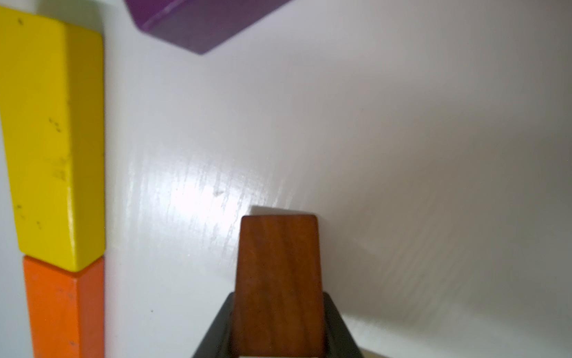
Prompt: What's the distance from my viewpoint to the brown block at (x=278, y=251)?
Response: about 8.2 centimetres

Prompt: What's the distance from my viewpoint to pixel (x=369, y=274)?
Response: about 9.9 centimetres

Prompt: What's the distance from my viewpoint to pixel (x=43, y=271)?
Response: about 9.9 centimetres

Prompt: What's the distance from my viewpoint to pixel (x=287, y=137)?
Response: about 8.5 centimetres

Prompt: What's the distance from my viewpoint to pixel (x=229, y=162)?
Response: about 8.9 centimetres

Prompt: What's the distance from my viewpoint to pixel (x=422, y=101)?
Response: about 7.8 centimetres

